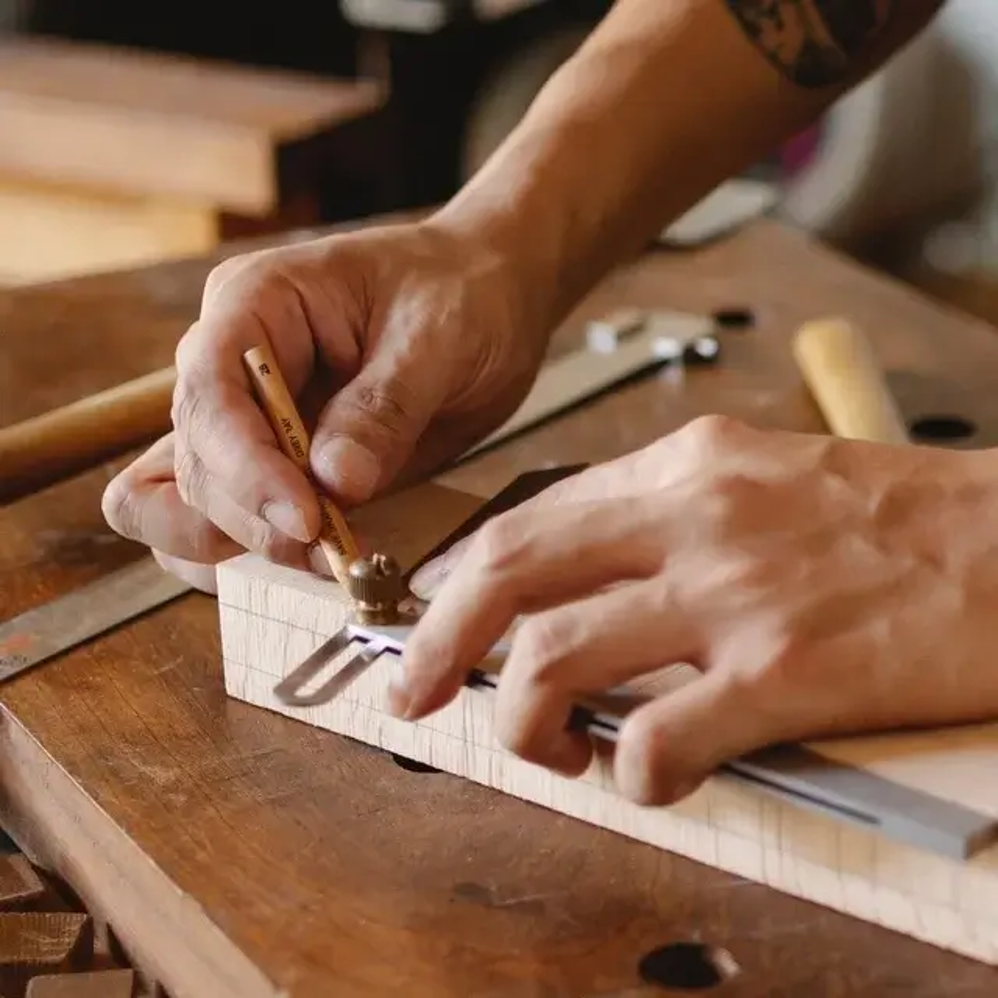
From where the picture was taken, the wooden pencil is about 71 cm away.
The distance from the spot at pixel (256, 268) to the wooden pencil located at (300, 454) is 7 cm.
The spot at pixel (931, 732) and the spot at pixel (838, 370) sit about 30 cm from each other.
